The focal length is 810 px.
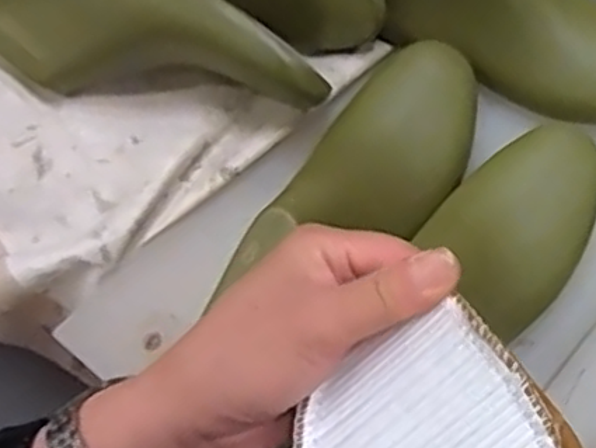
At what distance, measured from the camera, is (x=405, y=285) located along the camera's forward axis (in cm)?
27.5

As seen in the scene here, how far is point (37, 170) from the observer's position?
56.8cm

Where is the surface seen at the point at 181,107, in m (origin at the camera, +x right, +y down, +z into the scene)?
(-0.069, -0.075, 0.569)

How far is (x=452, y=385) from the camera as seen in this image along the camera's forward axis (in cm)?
26.2

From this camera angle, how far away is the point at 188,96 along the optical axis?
573 mm

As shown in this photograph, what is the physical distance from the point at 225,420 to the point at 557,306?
252 mm

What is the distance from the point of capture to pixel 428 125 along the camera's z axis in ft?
1.666

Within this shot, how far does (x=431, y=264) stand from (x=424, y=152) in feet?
0.793

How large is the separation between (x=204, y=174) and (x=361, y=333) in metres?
0.286

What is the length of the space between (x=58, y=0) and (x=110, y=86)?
5.7cm

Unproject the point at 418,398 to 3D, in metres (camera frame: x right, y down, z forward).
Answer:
(0.040, 0.058, 0.267)

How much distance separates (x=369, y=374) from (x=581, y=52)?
311mm

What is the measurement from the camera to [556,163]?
1.514 feet

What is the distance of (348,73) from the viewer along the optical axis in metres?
0.559

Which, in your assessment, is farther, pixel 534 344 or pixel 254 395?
pixel 534 344

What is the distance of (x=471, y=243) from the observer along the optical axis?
1.449 ft

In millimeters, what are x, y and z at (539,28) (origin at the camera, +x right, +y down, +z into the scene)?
(152, -125, 500)

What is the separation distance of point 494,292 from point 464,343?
0.609 ft

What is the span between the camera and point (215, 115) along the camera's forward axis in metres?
0.558
